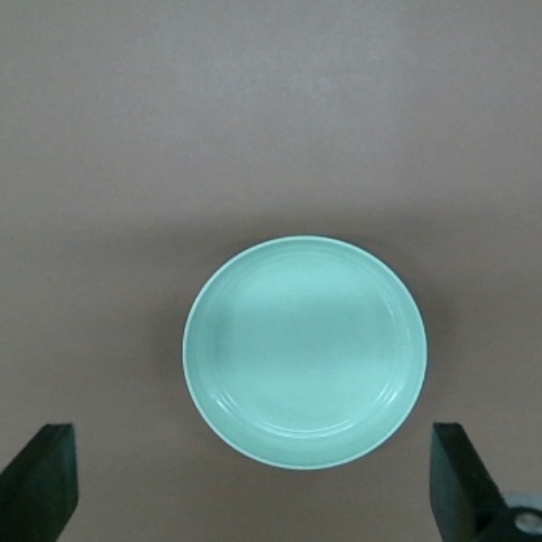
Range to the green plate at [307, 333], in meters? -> 0.502 m
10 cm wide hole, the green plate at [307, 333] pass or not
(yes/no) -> No
